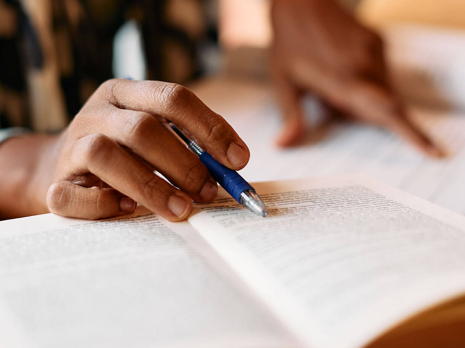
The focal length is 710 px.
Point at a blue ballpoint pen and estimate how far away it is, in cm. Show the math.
Position in the image: (226, 178)
Endpoints: (169, 124), (266, 215)
Size in pixels = √((266 − 169)² + (215 − 124)²) = 133 px
Real size ≈ 6.8 cm
Depth = focal length × real size / size in pixels = 710 × 6.8 / 133 = 36.3 cm
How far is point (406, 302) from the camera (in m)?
0.278
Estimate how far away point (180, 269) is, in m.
0.311
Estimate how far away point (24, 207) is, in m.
0.453
